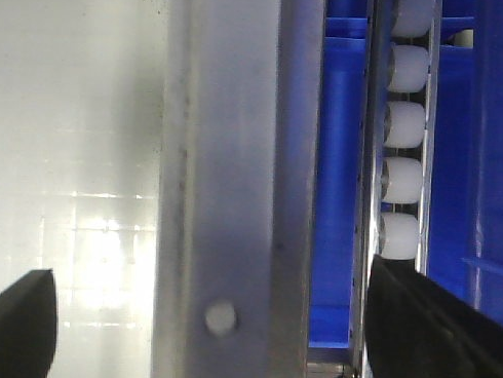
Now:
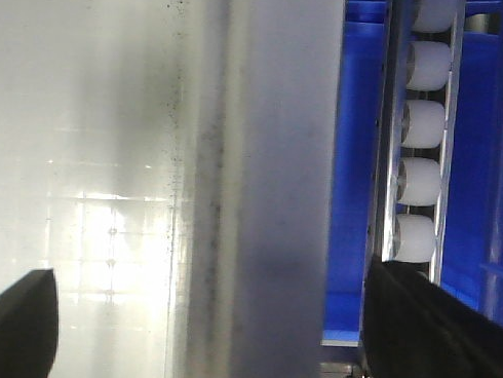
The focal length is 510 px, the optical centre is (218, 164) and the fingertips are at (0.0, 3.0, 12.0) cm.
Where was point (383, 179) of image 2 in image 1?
[367, 179]
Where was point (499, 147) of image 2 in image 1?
[478, 145]
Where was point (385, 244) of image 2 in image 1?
[371, 242]
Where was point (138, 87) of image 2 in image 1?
[129, 89]
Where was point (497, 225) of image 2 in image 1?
[479, 221]
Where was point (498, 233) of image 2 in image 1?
[480, 229]
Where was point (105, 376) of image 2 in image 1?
[99, 374]
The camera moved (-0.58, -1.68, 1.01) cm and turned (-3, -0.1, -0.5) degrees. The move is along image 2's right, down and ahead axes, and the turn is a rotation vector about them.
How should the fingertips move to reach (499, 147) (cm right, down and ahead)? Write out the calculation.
In image 1: (478, 145)
Lens distortion: small
Without the rotation = (478, 145) rotated by (3, 0.1, 0.5) degrees = (480, 120)
Shift in y = 120 - 147 = -27 px
Pixels from centre = 120 - 164 = -44 px
Depth = (focal length * move down - pixels from centre * move ahead) / shift = (510 * (-1.68) - (-44) * 1.01) / (-27) = (-856.8 - (-44.44)) / (-27) = -812.36 / (-27) = 30.1 cm
Right of the camera: about 16.3 cm
Down from the camera: about -1.0 cm
Offset = (right, down, depth) - fingertips = (16.3, -1.0, 30.1) - (0.0, 3.0, 12.0) = (16.3, -4.0, 18.1) cm
Between the fingers? no
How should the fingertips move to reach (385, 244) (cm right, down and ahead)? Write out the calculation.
In image 1: (371, 242)
Lens distortion: small
Without the rotation = (371, 242) rotated by (3, 0.1, 0.5) degrees = (370, 216)
Shift in y = 216 - 244 = -28 px
Pixels from centre = 216 - 164 = 52 px
Depth = (focal length * move down - pixels from centre * move ahead) / shift = (510 * (-1.68) - 52 * 1.01) / (-28) = (-856.8 - 52.52) / (-28) = -909.32 / (-28) = 32.5 cm
Right of the camera = (x - centre x) * depth / focal length = (385 - 218) * 32.5 / 510 = 10.6 cm
Down from the camera = (y - centre y) * depth / focal length = (244 - 164) * 32.5 / 510 = 5.1 cm
Offset = (right, down, depth) - fingertips = (10.6, 5.1, 32.5) - (0.0, 3.0, 12.0) = (10.6, 2.1, 20.5) cm
Between the fingers? no
